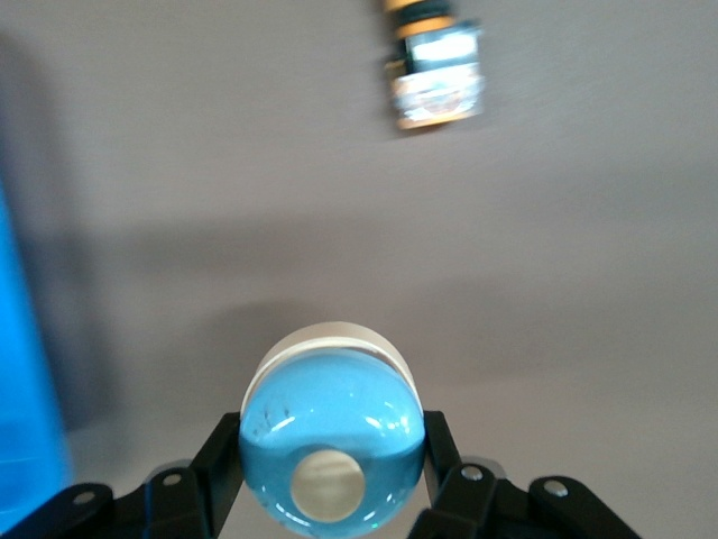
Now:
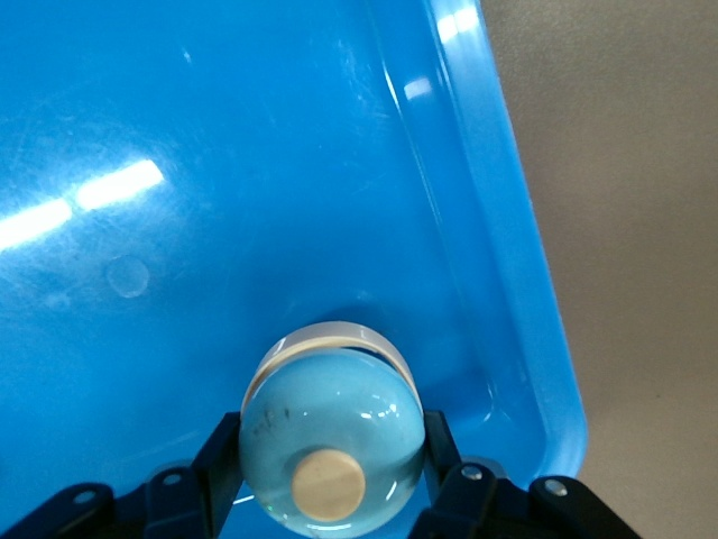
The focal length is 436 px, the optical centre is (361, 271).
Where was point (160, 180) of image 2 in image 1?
out of view
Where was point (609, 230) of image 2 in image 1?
[129, 354]
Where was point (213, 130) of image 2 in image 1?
out of view
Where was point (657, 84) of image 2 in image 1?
[162, 275]
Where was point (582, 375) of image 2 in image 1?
[109, 442]
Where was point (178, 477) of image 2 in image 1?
on the gripper
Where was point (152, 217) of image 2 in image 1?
out of view
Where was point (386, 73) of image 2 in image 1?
out of view
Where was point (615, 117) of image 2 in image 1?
[134, 287]
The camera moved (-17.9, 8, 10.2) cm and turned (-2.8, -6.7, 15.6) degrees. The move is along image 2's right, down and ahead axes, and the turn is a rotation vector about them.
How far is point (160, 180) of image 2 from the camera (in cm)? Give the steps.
Same point in image 1: out of view, so can't triangulate
Estimated depth ≈ 15.1 cm
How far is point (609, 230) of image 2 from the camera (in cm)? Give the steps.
Same point in image 1: (129, 354)
Lens distortion: small
Corrected for the turn = (129, 354) rotated by (2.8, 6.7, -15.6) degrees = (218, 378)
Parallax in x = 218 - 609 = -391 px
Pixels from centre = 218 - 361 = -143 px
Depth = (focal length · move right - pixels from centre · move ahead) / parallax = (436 · (-17.9) - (-143) · 10.2) / (-391) = (-7804.4 - (-1458.6)) / (-391) = -6345.8 / (-391) = 16.2 cm
